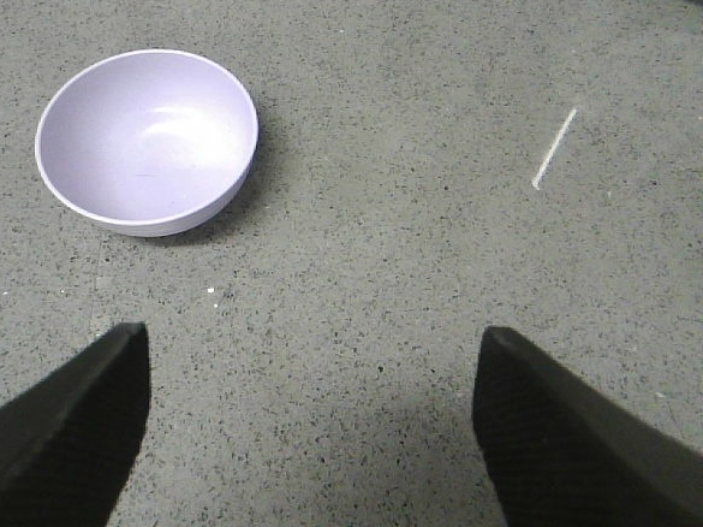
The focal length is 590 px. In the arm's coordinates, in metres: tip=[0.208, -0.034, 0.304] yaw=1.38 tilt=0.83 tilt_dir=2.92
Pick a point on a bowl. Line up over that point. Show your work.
Bowl: pixel (146, 141)
Going straight down, the gripper lands at: (290, 461)
Gap right in the image ≈ -0.108 m
Gap up in the image ≈ 0.206 m
Image right, in the arm's axes = (cos(yaw), sin(yaw)) = (cos(1.38), sin(1.38)) = (0.190, 0.982)
Image up, in the arm's axes = (-sin(yaw), cos(yaw)) = (-0.982, 0.190)
Move = gap right × image right + gap up × image up = -0.108 × (0.190, 0.982) + 0.206 × (-0.982, 0.190) = (-0.223, -0.067) m
Target = tip + move = (0.208, -0.034) + (-0.223, -0.067) = (-0.015, -0.101) m
Distance to move = √((-0.223)² + (-0.067)²) = 0.233 m
Lined up already (within 0.02 m)? 0.233 ≥ 0.02, so no
